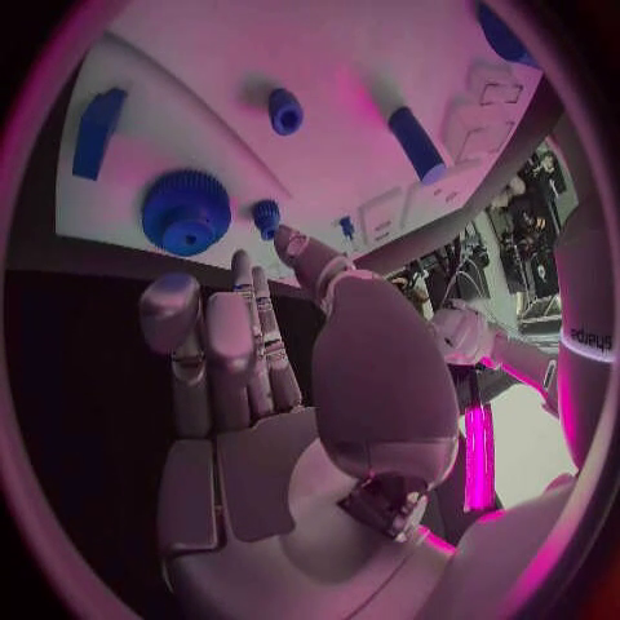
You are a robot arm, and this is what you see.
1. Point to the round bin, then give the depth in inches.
No round bin in view
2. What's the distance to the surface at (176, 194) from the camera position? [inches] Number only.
2.9
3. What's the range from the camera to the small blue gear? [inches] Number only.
5.0
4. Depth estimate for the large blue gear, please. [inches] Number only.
3.2
